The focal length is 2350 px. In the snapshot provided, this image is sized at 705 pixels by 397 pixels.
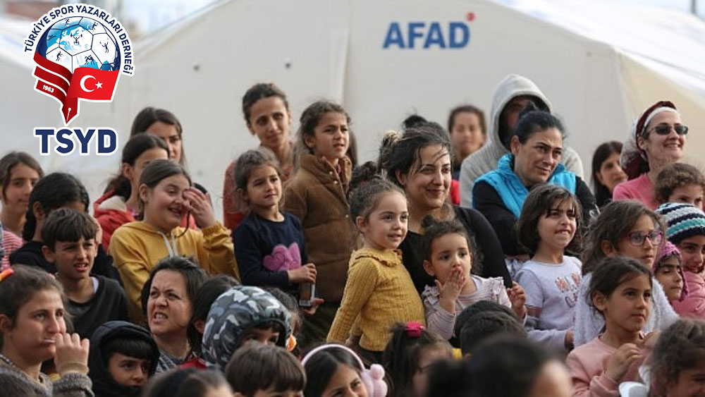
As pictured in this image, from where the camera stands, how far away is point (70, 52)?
14.6m

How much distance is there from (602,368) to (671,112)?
3.44m

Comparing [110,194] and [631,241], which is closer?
[631,241]

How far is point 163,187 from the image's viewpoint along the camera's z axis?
10.3 m

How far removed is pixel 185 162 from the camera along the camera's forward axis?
40.0 ft

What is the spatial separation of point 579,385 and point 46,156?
9.46 m

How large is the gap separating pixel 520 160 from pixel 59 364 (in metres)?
3.42

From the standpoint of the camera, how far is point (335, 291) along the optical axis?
10.4 m

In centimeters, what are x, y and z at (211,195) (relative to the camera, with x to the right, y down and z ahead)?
(-98, -2, 1640)

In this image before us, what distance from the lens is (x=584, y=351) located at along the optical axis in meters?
8.32

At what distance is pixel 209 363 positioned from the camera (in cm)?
781

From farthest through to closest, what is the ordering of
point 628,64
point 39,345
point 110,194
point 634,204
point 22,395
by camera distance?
point 628,64, point 110,194, point 634,204, point 39,345, point 22,395

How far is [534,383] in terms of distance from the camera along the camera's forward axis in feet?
12.5

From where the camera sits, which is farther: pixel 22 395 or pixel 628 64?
pixel 628 64

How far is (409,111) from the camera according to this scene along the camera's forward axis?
1617cm

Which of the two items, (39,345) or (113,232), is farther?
(113,232)

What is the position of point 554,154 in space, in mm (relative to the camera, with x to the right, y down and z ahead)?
(908, -200, 10554)

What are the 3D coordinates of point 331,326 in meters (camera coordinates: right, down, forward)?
(-0.09, 0.52, 9.65)

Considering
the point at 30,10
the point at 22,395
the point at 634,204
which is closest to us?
the point at 22,395

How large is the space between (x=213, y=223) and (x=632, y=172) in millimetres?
2375

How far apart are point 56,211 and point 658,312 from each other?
2601 mm

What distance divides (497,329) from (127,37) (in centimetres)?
743

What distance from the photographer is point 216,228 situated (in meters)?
10.4
